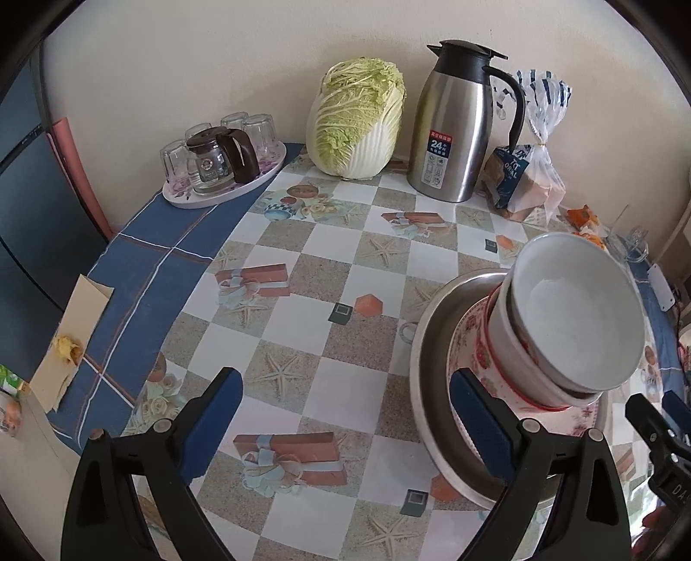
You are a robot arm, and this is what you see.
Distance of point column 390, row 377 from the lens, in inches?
The depth is 9.4 in.
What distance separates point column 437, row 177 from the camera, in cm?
The camera is 37.4 cm from point column 437, row 177.
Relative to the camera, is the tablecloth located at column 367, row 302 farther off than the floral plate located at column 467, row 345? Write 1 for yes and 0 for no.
1
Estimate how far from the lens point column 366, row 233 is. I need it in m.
Point column 366, row 233 sits about 0.347 m away.
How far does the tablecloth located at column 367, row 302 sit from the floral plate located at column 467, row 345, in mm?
It comes to 118 mm.
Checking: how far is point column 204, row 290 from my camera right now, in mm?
Estimated at 295 mm.
